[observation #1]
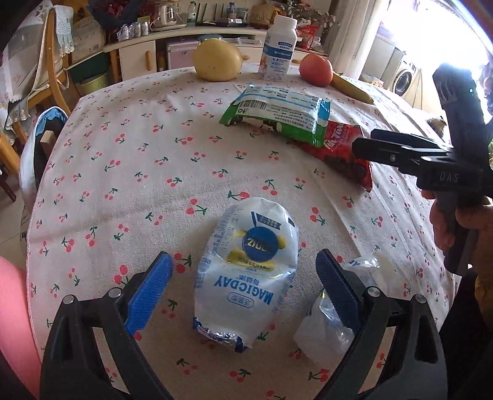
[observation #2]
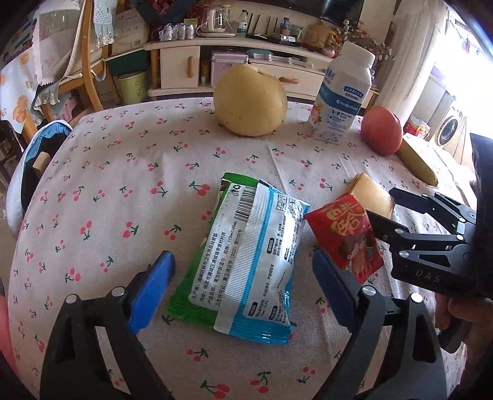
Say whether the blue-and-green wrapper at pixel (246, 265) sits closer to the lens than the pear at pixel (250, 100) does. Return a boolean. True
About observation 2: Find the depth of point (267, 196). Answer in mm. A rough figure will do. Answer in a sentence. The distance between the camera and point (267, 196) comes out to 131mm.
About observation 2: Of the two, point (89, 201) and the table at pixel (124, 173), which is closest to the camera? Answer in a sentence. Between point (89, 201) and the table at pixel (124, 173), the one more in the foreground is point (89, 201).
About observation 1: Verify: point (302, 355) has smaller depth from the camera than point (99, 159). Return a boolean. True
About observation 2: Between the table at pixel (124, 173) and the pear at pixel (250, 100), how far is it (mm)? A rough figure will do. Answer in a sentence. Going straight from the pear at pixel (250, 100) to the table at pixel (124, 173) covers 140mm.
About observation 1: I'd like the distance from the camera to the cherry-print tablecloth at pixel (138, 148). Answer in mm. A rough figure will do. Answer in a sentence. By my estimate, the cherry-print tablecloth at pixel (138, 148) is 168mm from the camera.
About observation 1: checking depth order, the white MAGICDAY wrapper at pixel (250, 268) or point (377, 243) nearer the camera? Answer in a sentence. Looking at the white MAGICDAY wrapper at pixel (250, 268) and point (377, 243), the camera sits closer to the white MAGICDAY wrapper at pixel (250, 268).
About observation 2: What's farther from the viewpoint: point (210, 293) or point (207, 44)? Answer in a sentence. Ranking point (210, 293) and point (207, 44) by depth, the farther comes out as point (207, 44).
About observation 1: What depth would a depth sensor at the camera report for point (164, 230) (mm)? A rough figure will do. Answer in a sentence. The camera sees point (164, 230) at a depth of 127mm.
